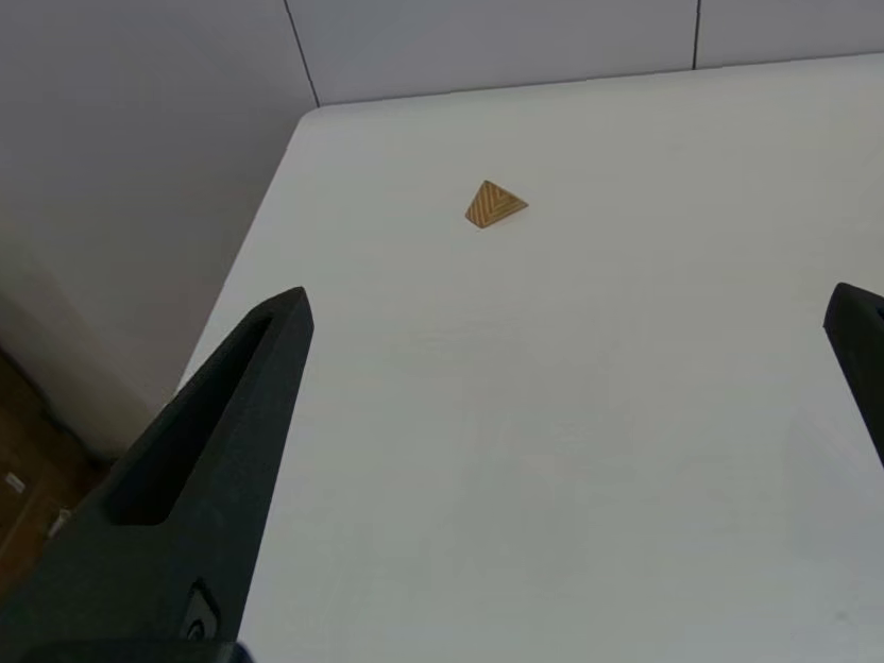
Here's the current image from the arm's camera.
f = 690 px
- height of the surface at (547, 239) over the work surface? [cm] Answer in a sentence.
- It's 0.0 cm up.
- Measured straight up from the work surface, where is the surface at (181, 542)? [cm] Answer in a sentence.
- It's 25.7 cm up.
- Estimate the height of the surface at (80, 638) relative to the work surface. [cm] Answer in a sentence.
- It's 26.0 cm up.
